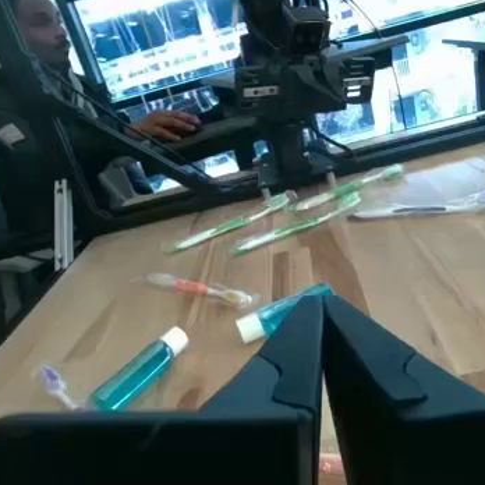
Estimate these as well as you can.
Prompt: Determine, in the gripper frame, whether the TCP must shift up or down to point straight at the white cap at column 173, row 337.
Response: down

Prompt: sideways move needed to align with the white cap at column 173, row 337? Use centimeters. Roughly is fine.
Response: 11 cm to the left

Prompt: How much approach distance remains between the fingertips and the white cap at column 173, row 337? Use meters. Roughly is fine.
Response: 0.25 m

